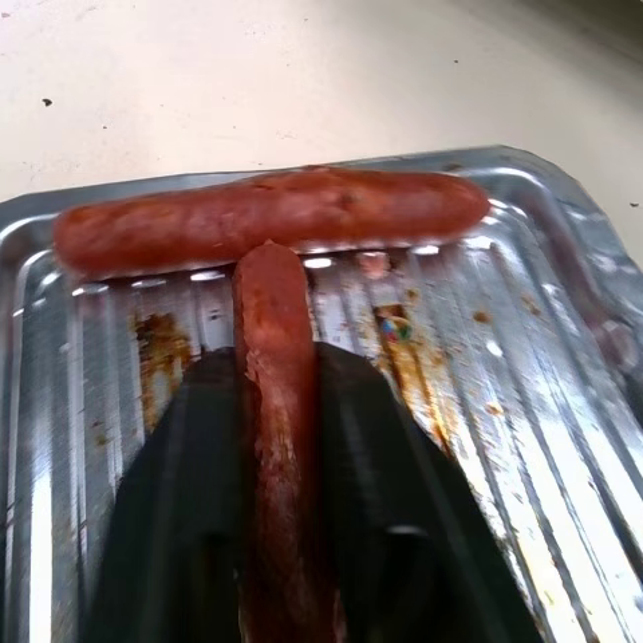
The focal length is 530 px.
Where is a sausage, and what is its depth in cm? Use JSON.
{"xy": [312, 208], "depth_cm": 11.6}
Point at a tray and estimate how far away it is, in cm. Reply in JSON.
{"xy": [536, 348], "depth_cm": 12.1}
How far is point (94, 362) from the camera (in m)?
0.118
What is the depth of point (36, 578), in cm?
9.3
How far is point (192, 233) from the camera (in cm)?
11.5
